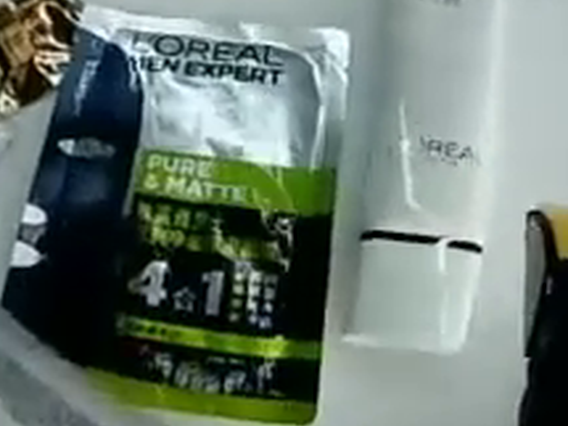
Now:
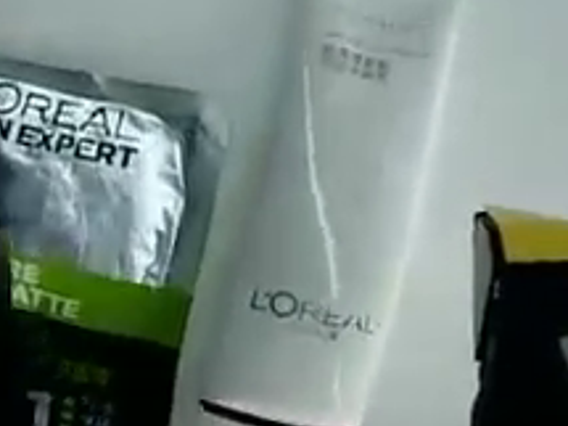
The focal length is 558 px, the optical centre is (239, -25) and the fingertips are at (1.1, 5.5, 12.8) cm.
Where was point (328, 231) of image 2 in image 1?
[437, 103]
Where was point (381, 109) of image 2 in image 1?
[461, 25]
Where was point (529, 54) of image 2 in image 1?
out of view
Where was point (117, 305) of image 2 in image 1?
[278, 187]
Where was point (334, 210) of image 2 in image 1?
[438, 87]
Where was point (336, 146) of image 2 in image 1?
[431, 53]
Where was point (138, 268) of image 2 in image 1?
[291, 156]
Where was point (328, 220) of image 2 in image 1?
[436, 93]
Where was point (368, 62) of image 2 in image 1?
out of view
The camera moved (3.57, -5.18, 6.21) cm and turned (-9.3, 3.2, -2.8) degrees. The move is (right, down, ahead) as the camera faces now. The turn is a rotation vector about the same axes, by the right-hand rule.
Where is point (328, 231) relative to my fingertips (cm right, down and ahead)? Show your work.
Match in image 1: (437, 103)
Lens distortion: significant, but it mostly cancels in the depth
Corrected for the turn = (437, 103) rotated by (9.3, -3.2, 2.8) degrees = (394, 17)
Shift in y = 17 - 231 = -214 px
Pixels from centre = 17 - (-25) = 42 px
Depth = (focal length · move down - pixels from centre · move ahead) / shift = (558 · (-5.18) - 42 · 6.21) / (-214) = (-2890.44 - 260.82) / (-214) = -3151.26 / (-214) = 14.7 cm
Right of the camera ≈ 2.6 cm
Down from the camera ≈ 7.4 cm
From the fingertips = (right, down, depth) - fingertips = (2.6, 7.4, 14.7) - (1.1, 5.5, 12.8) = (1.5, 1.9, 1.9) cm
If I closed now, would that point be between the fingertips? no
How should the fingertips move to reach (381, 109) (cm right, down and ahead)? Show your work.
Match in image 1: (461, 25)
Lens distortion: significant, but it mostly cancels in the depth
Corrected for the turn = (461, 25) rotated by (9.3, -3.2, 2.8) degrees = (425, -56)
Shift in y = -56 - 109 = -165 px
Pixels from centre = -56 - (-25) = -31 px
Depth = (focal length · move down - pixels from centre · move ahead) / shift = (558 · (-5.18) - (-31) · 6.21) / (-165) = (-2890.44 - (-192.51)) / (-165) = -2697.93 / (-165) = 16.4 cm
Right of the camera ≈ 4.4 cm
Down from the camera ≈ 4.1 cm
From the fingertips = (right, down, depth) - fingertips = (4.4, 4.1, 16.4) - (1.1, 5.5, 12.8) = (3.3, -1.4, 3.6) cm
If I closed now, would that point be between the fingertips? no
